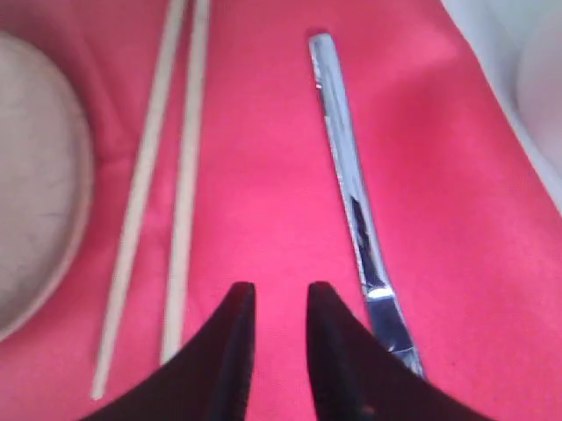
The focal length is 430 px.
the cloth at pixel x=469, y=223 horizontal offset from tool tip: 72 millimeters to the right
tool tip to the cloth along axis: 51 millimeters
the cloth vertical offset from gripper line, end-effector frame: 4 millimeters up
